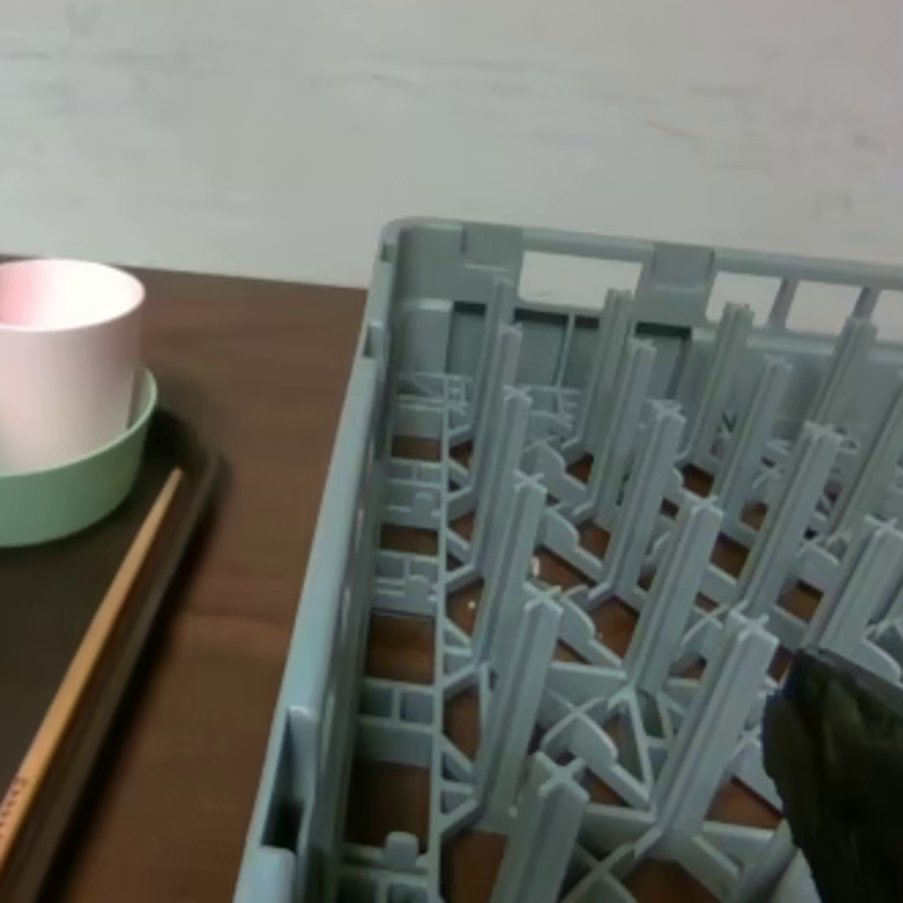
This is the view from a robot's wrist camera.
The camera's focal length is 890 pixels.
What is the depth gap between the gripper fingertips and the small pink cup, along the approach direction only? (in cm) Roughly is fine. Reply in plain English. Answer: I'd say 24 cm.
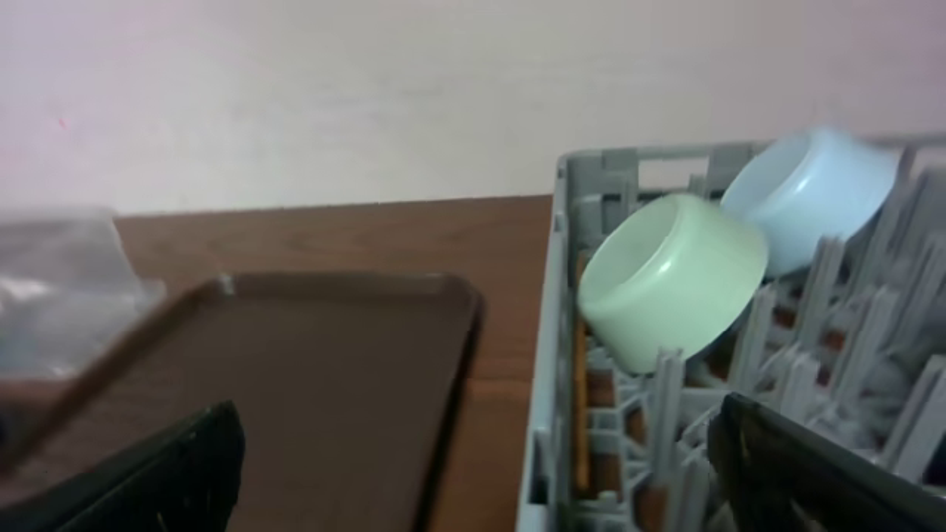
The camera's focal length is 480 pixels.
What is the depth gap between the gripper fingertips and the mint-green bowl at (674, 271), along the approach direction only? (in cm) Roughly is fine. Reply in plain English. Answer: I'd say 16 cm.
